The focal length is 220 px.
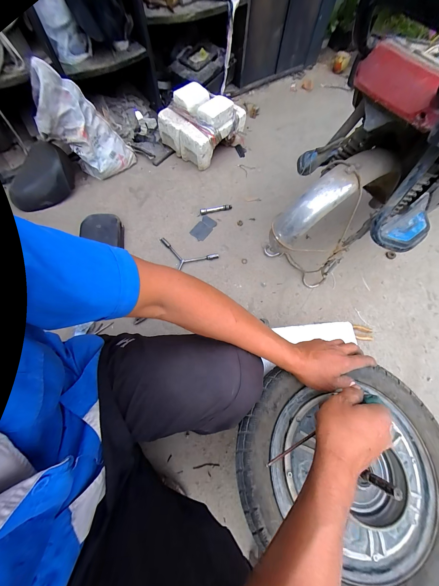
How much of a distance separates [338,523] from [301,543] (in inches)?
1.59

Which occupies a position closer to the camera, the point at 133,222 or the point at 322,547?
the point at 322,547

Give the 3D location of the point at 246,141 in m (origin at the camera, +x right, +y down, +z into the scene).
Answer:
(0.154, -0.860, 1.230)

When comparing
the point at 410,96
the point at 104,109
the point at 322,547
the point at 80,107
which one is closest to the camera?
the point at 322,547

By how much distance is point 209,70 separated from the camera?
55.69 inches

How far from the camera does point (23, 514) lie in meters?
0.180

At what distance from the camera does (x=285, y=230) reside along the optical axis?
0.559 m

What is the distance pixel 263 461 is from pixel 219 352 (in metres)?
0.190

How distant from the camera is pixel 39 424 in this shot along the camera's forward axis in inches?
9.12

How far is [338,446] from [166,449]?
523mm

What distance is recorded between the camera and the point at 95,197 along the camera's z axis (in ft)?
3.062

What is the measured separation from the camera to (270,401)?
1.250ft

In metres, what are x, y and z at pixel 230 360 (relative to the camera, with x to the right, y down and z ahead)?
(0.017, 0.105, 0.341)

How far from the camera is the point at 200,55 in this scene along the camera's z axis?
146.5 centimetres

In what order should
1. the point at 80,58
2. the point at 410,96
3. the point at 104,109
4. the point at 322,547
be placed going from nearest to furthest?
the point at 322,547 → the point at 410,96 → the point at 80,58 → the point at 104,109

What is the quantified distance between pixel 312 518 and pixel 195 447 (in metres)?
0.480

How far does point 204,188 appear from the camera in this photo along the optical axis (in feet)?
3.379

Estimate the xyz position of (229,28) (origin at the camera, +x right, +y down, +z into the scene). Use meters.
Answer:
(0.073, -1.864, 1.531)

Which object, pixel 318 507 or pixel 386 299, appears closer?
pixel 318 507

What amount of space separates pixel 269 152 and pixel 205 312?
4.500ft

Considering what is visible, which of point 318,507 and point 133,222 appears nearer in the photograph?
point 318,507

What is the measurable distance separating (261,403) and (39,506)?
300 mm

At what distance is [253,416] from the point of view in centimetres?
37.4
